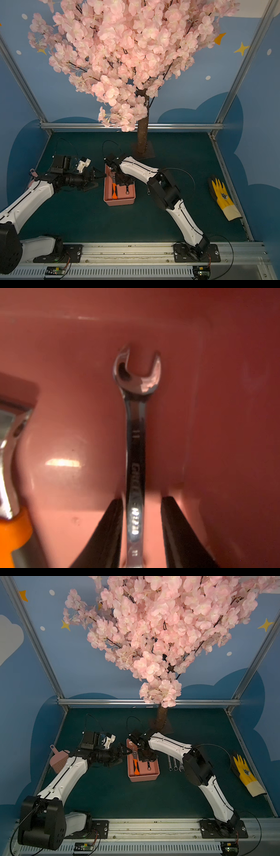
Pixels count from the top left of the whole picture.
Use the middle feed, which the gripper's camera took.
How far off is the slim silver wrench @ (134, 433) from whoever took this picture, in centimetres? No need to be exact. 7 cm
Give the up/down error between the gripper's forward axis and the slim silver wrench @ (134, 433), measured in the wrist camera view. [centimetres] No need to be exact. 5 cm up
